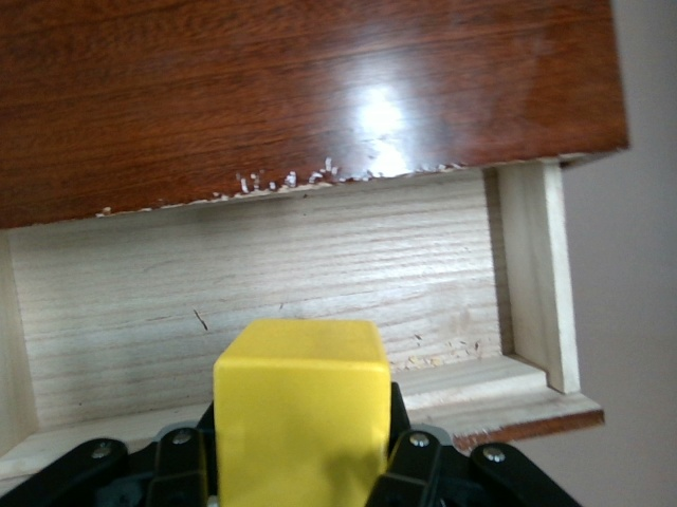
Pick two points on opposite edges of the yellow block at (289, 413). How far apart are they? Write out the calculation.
Actual size ≈ 5.0 cm
Opposite edges: (215, 413), (389, 413)
Size in the image = 389 - 215 = 174 px
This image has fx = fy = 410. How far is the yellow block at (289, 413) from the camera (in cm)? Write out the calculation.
Distance = focal length × actual size / size in the image = 410 × 5.0 / 174 = 11.8 cm
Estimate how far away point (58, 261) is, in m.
0.24
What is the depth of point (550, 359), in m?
0.23
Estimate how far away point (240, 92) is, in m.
0.17
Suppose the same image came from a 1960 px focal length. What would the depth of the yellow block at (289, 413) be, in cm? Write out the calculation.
Distance = focal length × actual size / size in the image = 1960 × 5.0 / 174 = 56.3 cm
